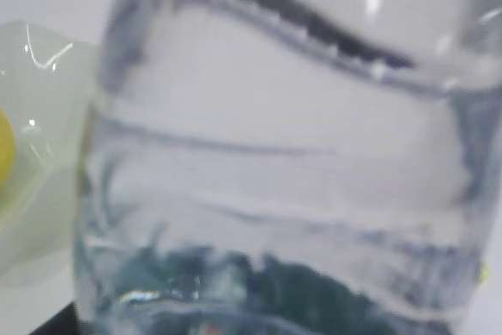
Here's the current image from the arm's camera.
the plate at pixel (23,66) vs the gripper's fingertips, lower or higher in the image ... higher
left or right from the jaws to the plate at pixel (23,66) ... left
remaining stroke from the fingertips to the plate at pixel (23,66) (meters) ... 0.190
